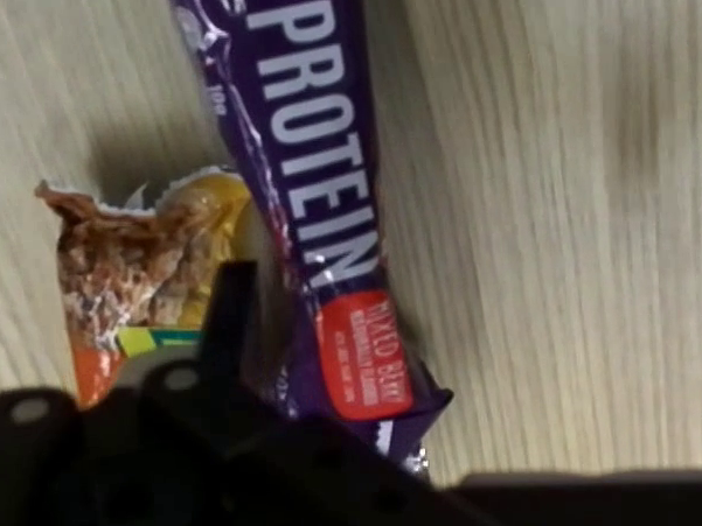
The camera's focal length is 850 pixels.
Compare point (581, 415) with the orange-wrapped bar at (134, 256): which one is closer to the camera? Answer: The orange-wrapped bar at (134, 256) is closest.
For point (534, 197) and the protein bar at (318, 121), which is farther from the camera? Answer: It would be point (534, 197).
What's the camera depth reading for point (230, 142)? Answer: That's 169 mm.
From the viewpoint of this shot, is point (322, 330) under 100 mm away? Answer: no
Who is nearer to the camera, point (612, 249) or point (130, 392)? Answer: Point (130, 392), by the look of it.
For this image, determine the depth of point (664, 204). Answer: I'd estimate 197 mm.
